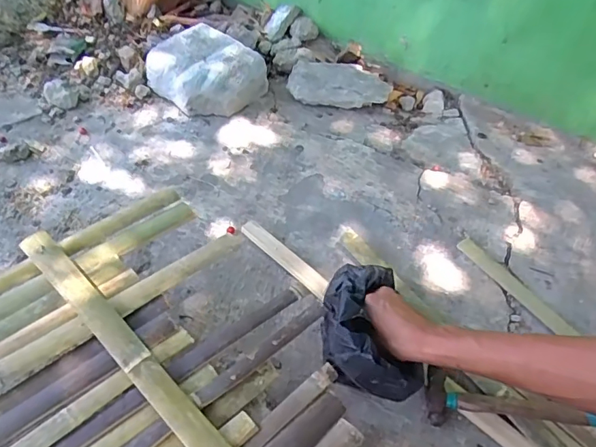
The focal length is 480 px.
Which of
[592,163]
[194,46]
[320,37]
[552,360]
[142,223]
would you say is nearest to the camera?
[552,360]

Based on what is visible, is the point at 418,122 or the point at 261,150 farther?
the point at 418,122

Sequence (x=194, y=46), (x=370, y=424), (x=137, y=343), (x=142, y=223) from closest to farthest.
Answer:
(x=137, y=343), (x=370, y=424), (x=142, y=223), (x=194, y=46)

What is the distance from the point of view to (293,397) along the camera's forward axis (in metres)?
0.577

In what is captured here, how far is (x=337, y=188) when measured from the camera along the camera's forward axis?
38.26 inches

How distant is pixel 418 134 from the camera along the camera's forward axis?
1117 millimetres

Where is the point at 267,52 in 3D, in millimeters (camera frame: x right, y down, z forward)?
(-83, -465, 1320)

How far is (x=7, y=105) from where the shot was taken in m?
1.126

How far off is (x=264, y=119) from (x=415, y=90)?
407mm

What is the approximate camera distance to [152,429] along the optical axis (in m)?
0.533

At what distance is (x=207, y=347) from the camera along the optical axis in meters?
0.599

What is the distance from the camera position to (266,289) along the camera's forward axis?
2.565 ft

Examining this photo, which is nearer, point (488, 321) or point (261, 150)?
point (488, 321)

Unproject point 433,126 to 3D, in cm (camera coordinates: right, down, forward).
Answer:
(31.9, -22.8, 114.0)

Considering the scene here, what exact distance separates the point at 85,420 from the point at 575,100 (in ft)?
3.500

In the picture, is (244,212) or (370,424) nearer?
(370,424)

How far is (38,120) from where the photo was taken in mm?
1098

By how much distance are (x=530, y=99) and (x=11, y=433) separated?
43.91 inches

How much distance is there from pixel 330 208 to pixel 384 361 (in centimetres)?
40.4

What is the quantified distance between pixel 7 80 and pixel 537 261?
1.270 metres

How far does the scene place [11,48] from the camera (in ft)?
4.198

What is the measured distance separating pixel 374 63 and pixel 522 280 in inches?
29.05

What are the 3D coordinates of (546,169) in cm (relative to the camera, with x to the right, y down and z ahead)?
(51.9, -11.3, 101.1)
